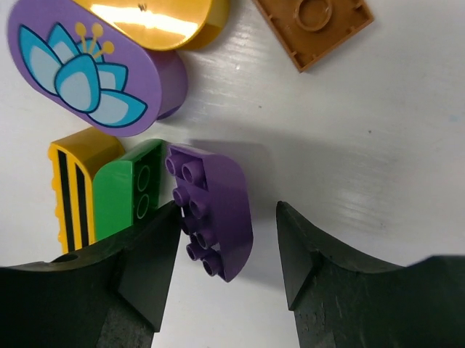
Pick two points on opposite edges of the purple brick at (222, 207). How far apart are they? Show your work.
Physical span ≈ 3.1 cm
Endpoints: (184, 217), (247, 202)
Span in pixels = √((247 - 184)² + (217 - 202)²) = 65 px
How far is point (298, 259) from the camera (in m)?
0.094
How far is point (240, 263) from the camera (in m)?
0.138
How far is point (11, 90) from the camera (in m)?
0.147
